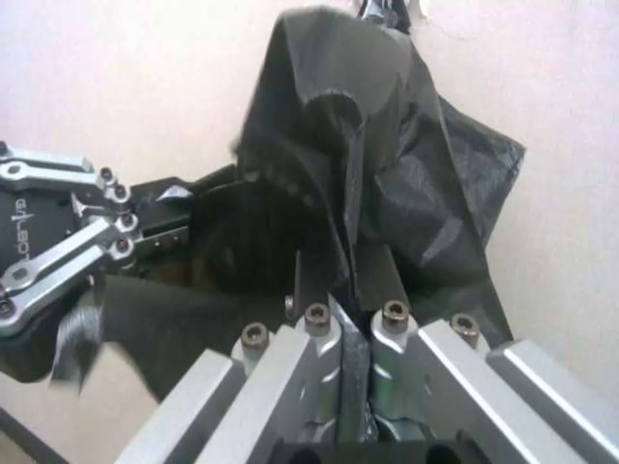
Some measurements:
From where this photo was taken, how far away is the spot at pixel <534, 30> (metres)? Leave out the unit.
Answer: 0.270
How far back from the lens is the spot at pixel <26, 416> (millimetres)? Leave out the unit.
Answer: 787
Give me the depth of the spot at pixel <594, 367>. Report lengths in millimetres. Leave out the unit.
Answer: 292
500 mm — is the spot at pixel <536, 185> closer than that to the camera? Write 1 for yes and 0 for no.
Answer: 1
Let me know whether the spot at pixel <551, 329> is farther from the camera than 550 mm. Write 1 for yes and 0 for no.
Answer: 0
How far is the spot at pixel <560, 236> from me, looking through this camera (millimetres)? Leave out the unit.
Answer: 286
